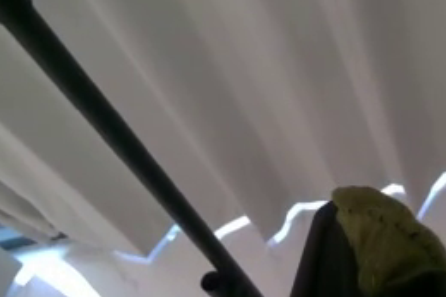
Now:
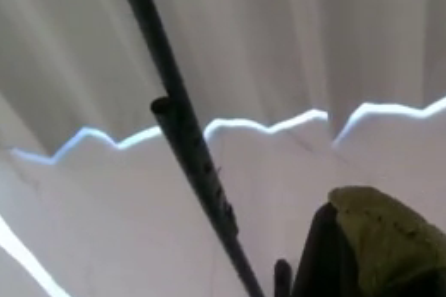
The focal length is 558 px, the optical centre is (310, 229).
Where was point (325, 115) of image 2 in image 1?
[402, 190]
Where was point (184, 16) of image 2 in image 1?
[251, 119]
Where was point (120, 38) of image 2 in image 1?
[195, 148]
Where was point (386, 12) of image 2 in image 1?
out of view
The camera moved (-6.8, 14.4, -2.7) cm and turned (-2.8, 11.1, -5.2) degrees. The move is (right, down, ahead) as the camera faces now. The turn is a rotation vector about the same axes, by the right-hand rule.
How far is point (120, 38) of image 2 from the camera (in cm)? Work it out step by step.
In image 1: (195, 148)
Lens distortion: small
Without the rotation = (195, 148) rotated by (2.8, -11.1, 5.2) degrees = (84, 98)
Shift in y = 98 - 38 = 60 px
Pixels from centre = 98 - 229 = -131 px
Depth = (focal length × move down - pixels from centre × move ahead) / shift = (558 × 14.4 - (-131) × (-2.7)) / 60 = (8035.2 - 353.7) / 60 = 7681.5 / 60 = 128.0 cm
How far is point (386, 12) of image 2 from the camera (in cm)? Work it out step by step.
In image 1: out of view, so can't triangulate
Depth ≈ 125.5 cm
